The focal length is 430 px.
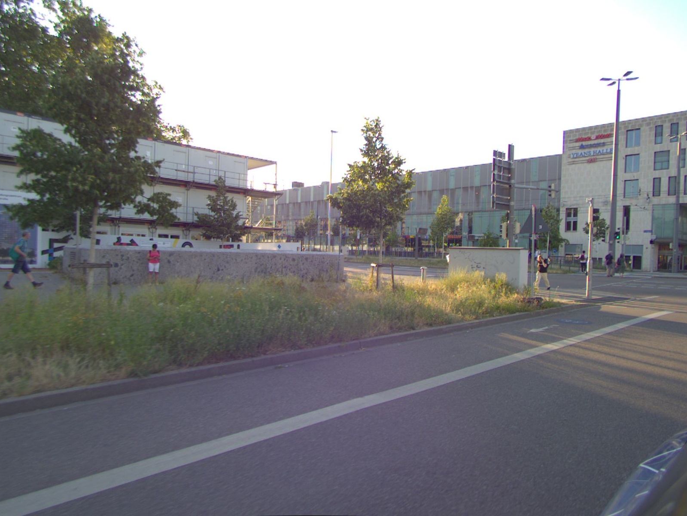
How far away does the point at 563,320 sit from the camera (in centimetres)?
1019

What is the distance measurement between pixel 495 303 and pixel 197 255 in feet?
38.3

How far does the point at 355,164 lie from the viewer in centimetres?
1457

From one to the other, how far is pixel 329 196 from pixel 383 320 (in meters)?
7.89

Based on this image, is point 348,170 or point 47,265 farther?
point 47,265

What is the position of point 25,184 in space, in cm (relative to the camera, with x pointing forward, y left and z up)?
(705, 557, 124)

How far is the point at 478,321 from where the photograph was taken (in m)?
9.40

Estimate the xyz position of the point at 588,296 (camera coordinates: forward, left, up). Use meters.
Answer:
(16.35, -8.92, -1.37)

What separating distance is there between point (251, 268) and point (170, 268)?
12.2 ft

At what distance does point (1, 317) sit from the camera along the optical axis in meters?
5.92

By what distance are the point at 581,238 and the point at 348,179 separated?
2571 inches

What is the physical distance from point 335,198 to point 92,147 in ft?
27.1

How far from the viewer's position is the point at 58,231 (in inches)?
908

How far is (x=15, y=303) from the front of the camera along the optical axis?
255 inches

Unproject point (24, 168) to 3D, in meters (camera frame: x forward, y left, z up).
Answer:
(6.82, 5.40, 1.46)

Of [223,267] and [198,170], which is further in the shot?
[198,170]

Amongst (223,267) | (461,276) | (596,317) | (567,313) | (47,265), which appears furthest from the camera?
(47,265)

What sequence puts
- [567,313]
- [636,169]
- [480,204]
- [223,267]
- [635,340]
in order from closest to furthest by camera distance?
[635,340]
[567,313]
[223,267]
[636,169]
[480,204]

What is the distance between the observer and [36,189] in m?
7.18

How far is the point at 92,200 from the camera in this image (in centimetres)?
851

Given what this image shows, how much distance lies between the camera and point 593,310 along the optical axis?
12.1 meters

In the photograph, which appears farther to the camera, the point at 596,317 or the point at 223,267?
the point at 223,267

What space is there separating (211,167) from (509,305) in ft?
84.3
